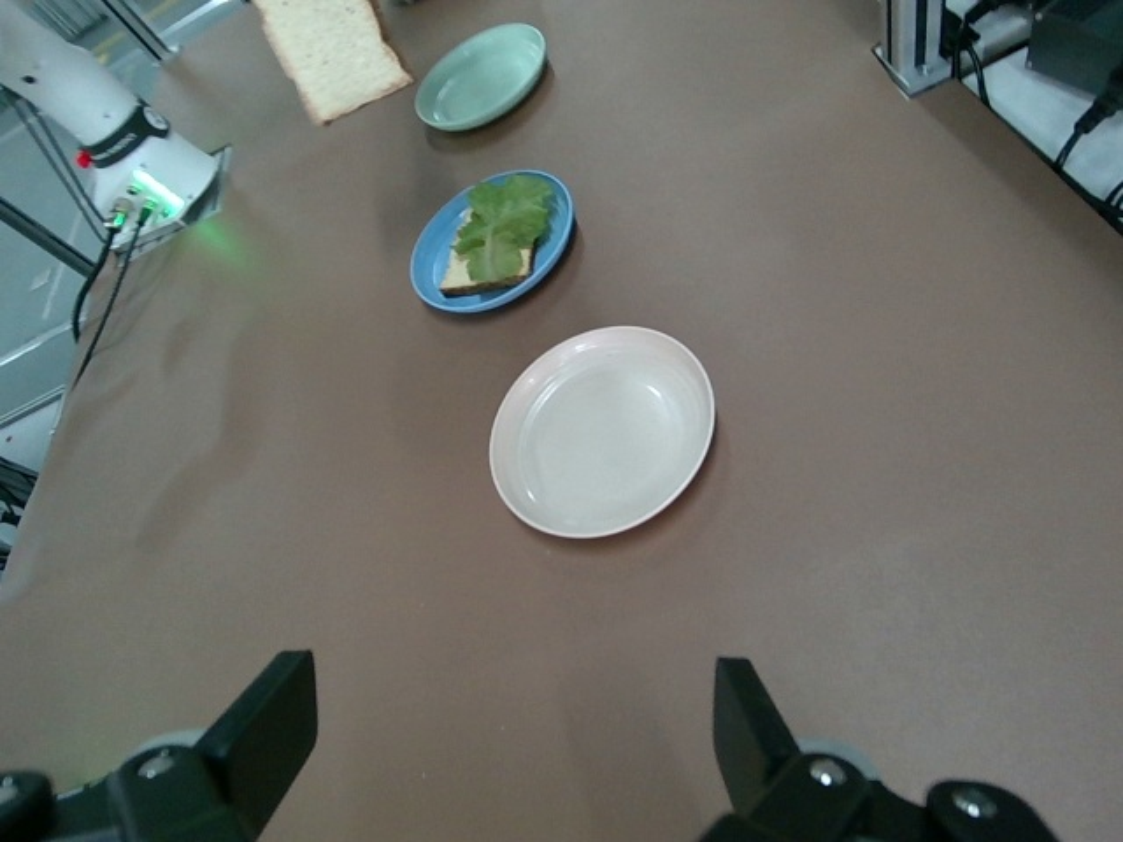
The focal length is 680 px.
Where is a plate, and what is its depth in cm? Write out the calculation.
Pixel: (602, 430)
Edge pixels: (497, 485), (707, 380)
Size in the image = sqrt((707 - 497)^2 + (485 - 380)^2) = 235 px
Actual size ≈ 19.5 cm
Depth = focal length * actual size / size in the image = 680 * 19.5 / 235 = 56.4 cm
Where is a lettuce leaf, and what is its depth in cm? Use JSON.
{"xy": [509, 218], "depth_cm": 72.4}
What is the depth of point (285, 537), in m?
0.68
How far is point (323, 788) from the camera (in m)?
0.53
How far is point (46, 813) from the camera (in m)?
0.10
